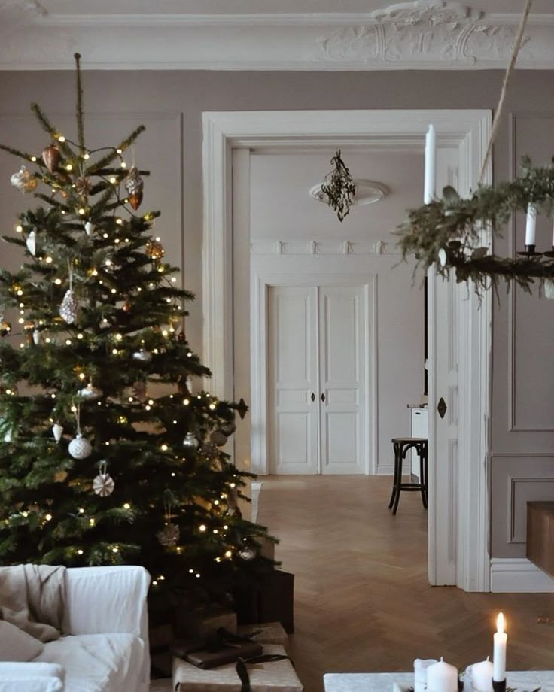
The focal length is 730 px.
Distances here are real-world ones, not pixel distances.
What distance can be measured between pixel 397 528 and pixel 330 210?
3244mm

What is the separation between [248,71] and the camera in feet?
13.1

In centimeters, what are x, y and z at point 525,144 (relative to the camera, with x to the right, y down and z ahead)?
(139, -112, 405)

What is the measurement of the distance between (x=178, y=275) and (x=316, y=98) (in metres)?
1.24

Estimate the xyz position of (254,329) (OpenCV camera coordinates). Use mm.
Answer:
(-265, -193, 8672)

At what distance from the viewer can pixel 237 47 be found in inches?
155

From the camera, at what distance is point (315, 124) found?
3994mm

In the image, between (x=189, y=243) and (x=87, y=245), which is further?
(x=189, y=243)

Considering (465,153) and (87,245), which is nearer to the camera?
(87,245)

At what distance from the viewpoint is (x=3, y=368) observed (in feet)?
9.42

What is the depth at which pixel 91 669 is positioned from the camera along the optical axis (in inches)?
86.5

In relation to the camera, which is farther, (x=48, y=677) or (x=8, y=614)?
(x=8, y=614)

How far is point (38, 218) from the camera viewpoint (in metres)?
2.92

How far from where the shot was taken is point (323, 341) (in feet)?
28.6

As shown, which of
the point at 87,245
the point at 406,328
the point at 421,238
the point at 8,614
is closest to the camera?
the point at 421,238

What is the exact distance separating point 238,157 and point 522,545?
2.72 m

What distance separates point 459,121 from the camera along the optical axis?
401 cm

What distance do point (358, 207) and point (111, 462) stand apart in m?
4.86

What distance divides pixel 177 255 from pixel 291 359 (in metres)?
4.86

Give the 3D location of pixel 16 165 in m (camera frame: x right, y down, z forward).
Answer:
(-1.42, -0.99, 3.97)

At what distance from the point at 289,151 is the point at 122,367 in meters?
1.91

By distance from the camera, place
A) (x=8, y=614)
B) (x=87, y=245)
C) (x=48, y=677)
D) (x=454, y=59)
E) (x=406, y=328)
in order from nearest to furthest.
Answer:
(x=48, y=677), (x=8, y=614), (x=87, y=245), (x=454, y=59), (x=406, y=328)

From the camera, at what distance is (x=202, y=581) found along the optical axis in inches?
119
